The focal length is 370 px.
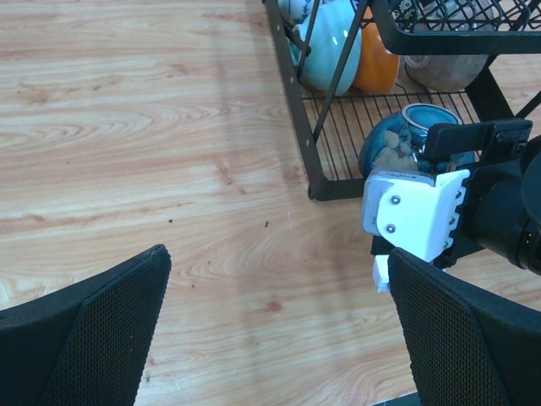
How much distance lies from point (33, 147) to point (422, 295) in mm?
468

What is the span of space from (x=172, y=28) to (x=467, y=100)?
0.469m

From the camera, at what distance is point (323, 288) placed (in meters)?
0.405

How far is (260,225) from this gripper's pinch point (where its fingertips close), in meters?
0.280

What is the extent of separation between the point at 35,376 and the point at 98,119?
0.451 metres

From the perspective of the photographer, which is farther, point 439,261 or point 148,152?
point 148,152

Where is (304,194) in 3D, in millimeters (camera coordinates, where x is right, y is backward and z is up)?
(43, -455, 10)

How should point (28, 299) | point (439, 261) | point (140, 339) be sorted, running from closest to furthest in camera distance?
point (140, 339) < point (439, 261) < point (28, 299)

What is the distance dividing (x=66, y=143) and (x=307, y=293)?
336mm

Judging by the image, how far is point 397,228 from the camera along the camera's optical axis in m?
0.227

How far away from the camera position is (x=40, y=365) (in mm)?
71

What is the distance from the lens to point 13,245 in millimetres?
382

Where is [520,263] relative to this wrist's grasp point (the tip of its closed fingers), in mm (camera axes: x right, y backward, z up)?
(162, -86, -20)

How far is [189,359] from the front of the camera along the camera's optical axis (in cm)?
35.6

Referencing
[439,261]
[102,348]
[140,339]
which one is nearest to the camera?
[102,348]

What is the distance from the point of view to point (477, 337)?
8.2 centimetres

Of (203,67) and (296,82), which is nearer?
(296,82)

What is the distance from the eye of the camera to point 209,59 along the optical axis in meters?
0.534

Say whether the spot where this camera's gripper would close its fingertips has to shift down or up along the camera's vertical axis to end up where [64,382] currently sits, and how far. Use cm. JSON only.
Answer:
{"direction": "down", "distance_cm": 1.9}

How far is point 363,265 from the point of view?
423 millimetres

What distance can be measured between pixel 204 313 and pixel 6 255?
212 millimetres

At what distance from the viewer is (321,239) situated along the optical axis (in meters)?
0.430

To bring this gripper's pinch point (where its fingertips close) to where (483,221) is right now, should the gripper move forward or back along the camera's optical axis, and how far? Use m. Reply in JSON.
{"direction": "forward", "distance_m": 0.099}

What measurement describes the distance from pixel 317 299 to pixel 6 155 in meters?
0.392

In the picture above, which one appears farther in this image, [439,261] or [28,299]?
[28,299]

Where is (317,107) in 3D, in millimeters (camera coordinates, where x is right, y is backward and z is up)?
(65, -501, 130)

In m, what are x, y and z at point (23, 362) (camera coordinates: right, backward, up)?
(-0.045, -0.067, -0.029)
